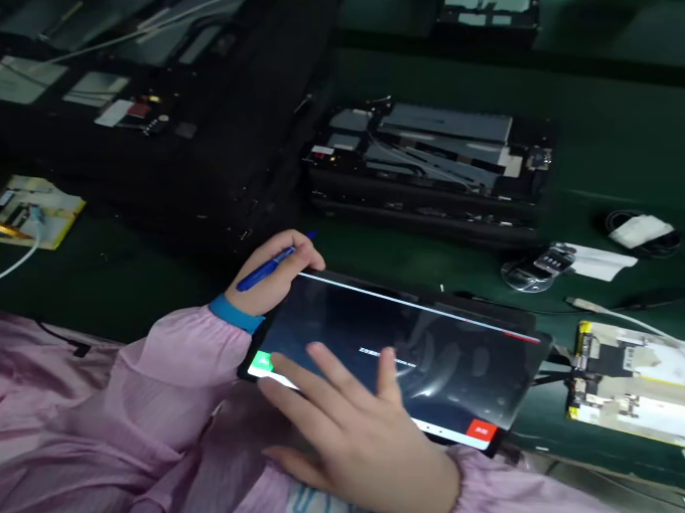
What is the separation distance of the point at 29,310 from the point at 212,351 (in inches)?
13.38

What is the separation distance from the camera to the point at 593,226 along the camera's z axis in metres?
0.43

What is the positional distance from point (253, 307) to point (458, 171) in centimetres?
27.4

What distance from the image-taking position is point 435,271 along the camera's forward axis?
15.06 inches

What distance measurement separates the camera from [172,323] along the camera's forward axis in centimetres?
26.5

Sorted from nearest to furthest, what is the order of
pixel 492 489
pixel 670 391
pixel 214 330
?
pixel 492 489 → pixel 214 330 → pixel 670 391

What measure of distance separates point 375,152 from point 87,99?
0.861 ft

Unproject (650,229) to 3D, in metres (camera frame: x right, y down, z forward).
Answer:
(0.332, -0.034, 0.399)

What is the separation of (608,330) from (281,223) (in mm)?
371

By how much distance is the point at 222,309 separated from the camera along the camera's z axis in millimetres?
280

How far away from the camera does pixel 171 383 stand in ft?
0.81

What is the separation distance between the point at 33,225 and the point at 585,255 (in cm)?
65.3

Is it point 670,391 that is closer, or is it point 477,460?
point 477,460

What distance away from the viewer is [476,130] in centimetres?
39.8

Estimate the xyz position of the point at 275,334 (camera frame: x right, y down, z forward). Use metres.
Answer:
(-0.064, 0.098, 0.291)

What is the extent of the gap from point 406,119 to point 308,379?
0.38 m

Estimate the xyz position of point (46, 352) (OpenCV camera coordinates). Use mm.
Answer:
(-501, 212, 475)

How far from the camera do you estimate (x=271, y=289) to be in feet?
0.90

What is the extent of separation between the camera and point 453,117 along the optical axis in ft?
1.33

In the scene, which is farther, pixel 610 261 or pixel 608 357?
pixel 610 261

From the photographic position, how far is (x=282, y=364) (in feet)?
0.71

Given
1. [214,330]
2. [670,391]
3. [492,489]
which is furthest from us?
[670,391]
